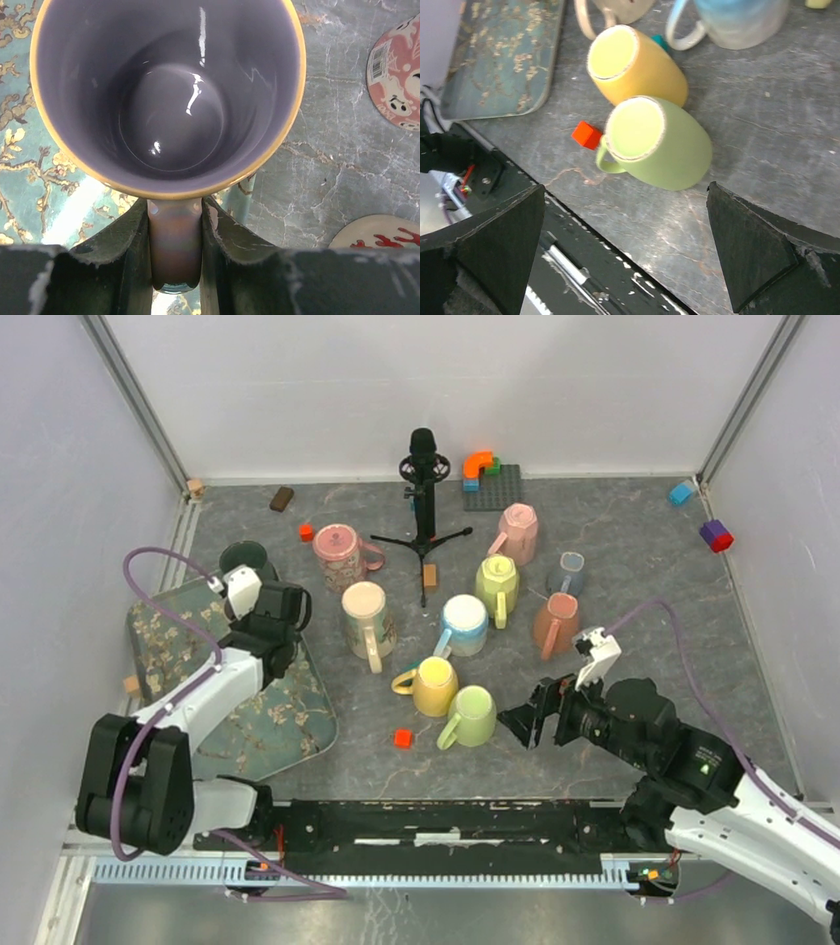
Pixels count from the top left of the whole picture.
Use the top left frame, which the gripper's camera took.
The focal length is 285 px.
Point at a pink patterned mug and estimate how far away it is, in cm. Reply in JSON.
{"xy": [412, 72], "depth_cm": 17.8}
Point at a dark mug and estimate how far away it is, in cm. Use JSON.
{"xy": [166, 99], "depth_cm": 14.9}
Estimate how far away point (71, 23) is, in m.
0.099
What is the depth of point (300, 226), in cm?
21.7
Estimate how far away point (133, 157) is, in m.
0.149
